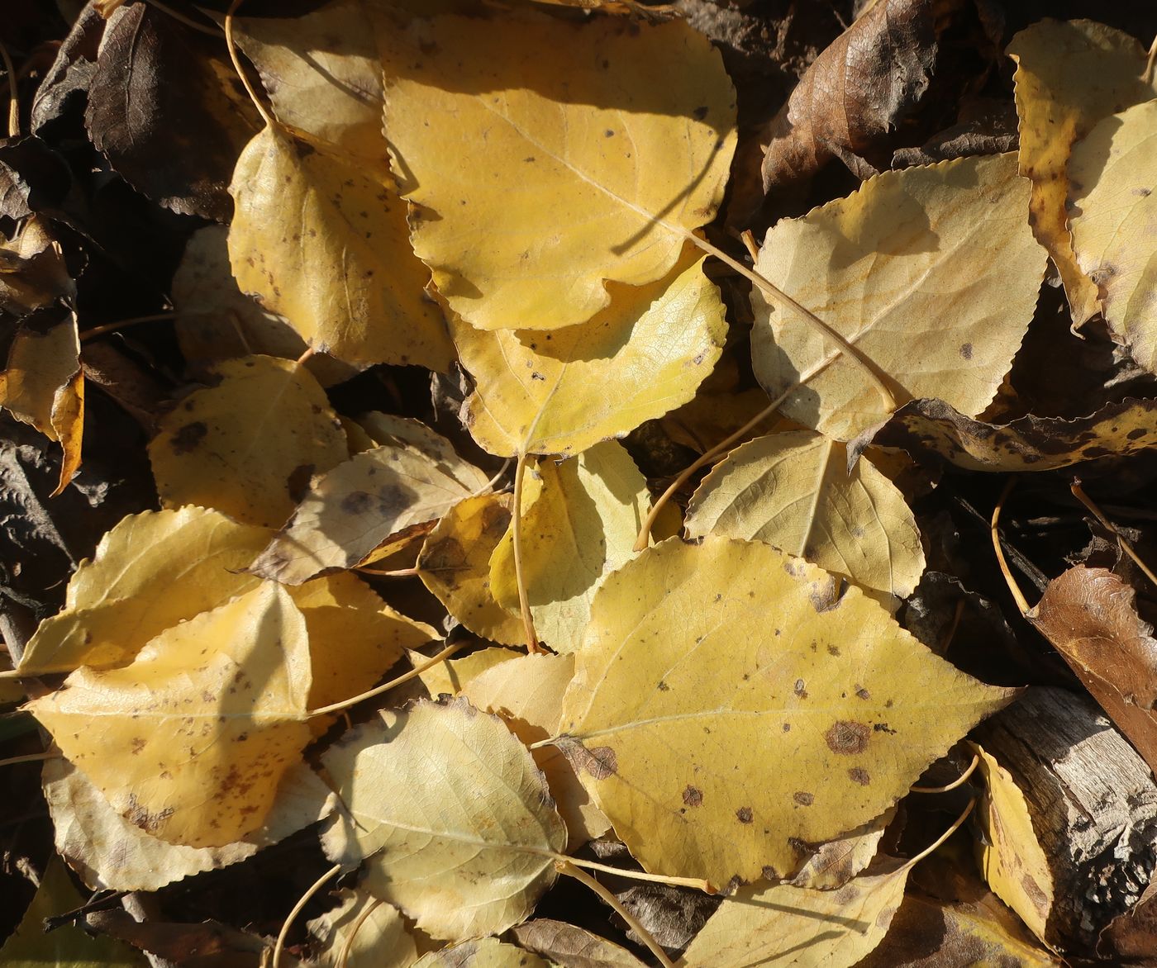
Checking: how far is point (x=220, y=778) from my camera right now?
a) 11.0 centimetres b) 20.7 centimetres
b) 20.7 centimetres
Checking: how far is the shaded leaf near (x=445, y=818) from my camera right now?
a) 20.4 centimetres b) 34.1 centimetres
a) 20.4 centimetres
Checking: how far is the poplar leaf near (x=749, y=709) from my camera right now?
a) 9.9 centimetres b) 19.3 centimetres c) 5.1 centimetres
b) 19.3 centimetres
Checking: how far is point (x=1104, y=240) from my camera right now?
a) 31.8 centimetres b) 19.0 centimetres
b) 19.0 centimetres
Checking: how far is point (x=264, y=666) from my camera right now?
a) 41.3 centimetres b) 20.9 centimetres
b) 20.9 centimetres
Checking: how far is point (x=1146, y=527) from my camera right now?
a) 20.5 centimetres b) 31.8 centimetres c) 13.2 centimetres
a) 20.5 centimetres
